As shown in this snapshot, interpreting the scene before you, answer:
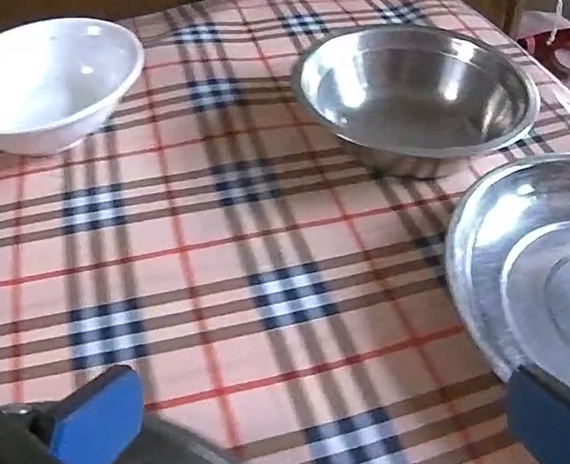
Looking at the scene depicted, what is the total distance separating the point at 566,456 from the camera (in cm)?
9.7

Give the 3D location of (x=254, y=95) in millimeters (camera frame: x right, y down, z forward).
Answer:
(-24, -104, 466)

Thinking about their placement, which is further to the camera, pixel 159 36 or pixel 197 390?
pixel 159 36

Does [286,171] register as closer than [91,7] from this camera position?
Yes

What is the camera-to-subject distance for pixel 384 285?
0.334 meters

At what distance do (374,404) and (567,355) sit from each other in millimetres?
108

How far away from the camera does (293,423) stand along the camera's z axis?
273 millimetres

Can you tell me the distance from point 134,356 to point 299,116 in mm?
228

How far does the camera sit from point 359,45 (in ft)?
1.476

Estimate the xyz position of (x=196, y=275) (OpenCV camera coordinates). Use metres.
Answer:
(-0.049, 0.024, 0.340)

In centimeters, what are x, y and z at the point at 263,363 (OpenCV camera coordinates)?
(-1.1, 6.4, 29.7)

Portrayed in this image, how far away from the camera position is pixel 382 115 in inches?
17.46

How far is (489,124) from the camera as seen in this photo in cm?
41.8

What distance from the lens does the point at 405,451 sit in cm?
26.2

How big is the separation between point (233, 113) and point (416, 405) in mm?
257

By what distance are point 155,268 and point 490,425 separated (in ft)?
0.644

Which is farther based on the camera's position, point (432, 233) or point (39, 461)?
point (432, 233)

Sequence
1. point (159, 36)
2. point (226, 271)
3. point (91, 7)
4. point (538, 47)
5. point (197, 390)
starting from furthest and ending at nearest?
point (538, 47)
point (91, 7)
point (159, 36)
point (226, 271)
point (197, 390)

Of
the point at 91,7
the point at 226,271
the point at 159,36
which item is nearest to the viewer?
the point at 226,271

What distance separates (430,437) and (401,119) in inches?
9.80

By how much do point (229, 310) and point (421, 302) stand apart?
0.102 m

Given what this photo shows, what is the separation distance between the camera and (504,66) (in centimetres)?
42.5

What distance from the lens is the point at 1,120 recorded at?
42.8 centimetres
